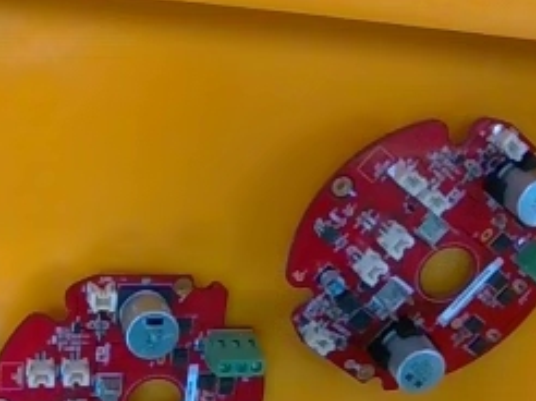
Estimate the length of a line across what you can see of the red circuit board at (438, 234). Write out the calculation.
Physical size: about 9.1 cm
Opposite edges: (335, 364), (519, 134)
Apparent size = sqrt((519 - 335)^2 + (364 - 134)^2) = 295 px
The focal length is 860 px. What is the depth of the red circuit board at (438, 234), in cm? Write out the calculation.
Depth = focal length * physical size / apparent size = 860 * 9.1 / 295 = 26.5 cm
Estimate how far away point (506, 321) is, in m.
0.281
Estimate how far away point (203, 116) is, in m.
0.257
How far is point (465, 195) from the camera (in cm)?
25.7
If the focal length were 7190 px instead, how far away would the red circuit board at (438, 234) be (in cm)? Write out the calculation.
Depth = focal length * physical size / apparent size = 7190 * 9.1 / 295 = 221.8 cm
